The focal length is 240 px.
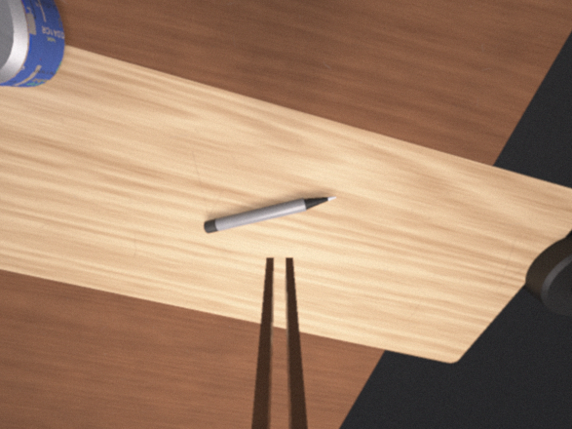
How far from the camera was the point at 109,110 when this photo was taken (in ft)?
0.605

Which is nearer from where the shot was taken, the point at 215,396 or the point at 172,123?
the point at 172,123

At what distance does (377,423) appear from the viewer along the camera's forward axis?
1897mm

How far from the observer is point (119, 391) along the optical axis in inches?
13.70

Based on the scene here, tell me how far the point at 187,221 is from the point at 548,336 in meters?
2.177

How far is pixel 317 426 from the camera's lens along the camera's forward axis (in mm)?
381

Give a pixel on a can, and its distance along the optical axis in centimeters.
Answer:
(13, 30), 13.3 centimeters

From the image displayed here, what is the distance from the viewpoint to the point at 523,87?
17.8 cm

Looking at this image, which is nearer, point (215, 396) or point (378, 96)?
point (378, 96)

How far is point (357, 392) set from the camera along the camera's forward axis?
342mm

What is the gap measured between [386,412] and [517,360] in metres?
0.939

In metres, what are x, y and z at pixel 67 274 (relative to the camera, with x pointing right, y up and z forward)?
(-0.236, -0.064, 0.256)

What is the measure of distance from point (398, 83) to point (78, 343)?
1.489 feet

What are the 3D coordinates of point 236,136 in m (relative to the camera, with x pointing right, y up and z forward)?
(-0.041, 0.065, 0.193)

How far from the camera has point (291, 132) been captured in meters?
0.191

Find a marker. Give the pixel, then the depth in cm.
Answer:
[263, 214], 21.0 cm

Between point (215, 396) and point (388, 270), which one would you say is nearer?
point (388, 270)

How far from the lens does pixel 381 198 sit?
0.216 metres

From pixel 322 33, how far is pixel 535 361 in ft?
7.633
